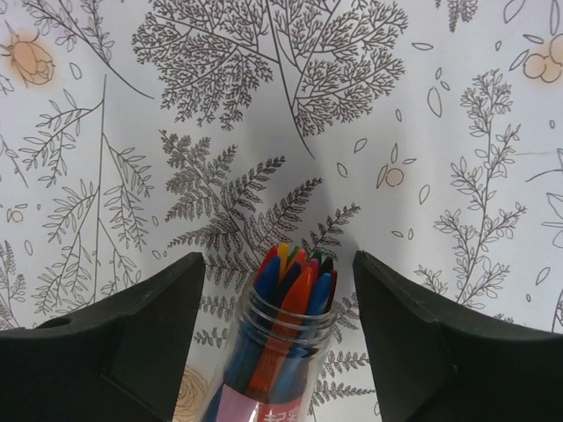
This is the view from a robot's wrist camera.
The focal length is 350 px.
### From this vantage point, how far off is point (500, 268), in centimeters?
14.6 cm

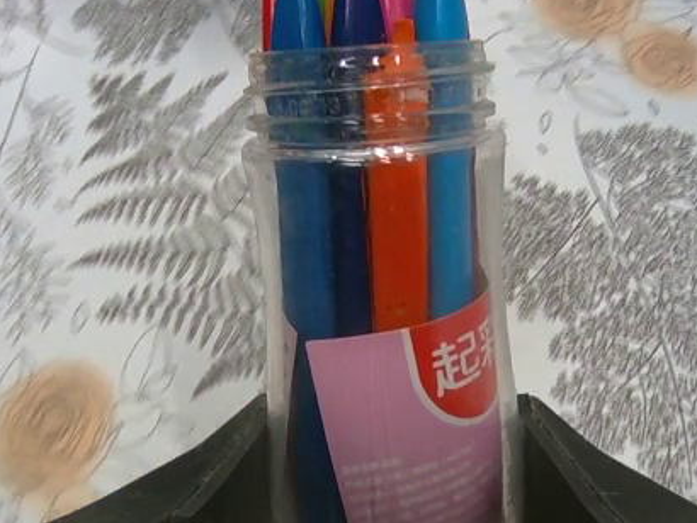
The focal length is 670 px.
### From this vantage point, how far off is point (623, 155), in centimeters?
21.9 cm

